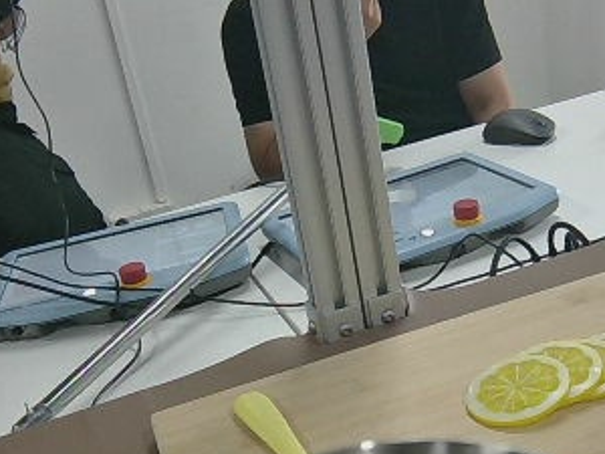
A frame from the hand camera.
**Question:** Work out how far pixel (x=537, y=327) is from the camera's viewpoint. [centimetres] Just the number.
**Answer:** 58

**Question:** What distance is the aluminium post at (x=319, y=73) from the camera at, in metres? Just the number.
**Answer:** 0.59

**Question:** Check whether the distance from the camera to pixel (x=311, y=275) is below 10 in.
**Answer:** No

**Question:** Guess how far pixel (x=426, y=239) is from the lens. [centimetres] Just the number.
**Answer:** 99

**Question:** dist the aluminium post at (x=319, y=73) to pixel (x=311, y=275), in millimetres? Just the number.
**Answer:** 131

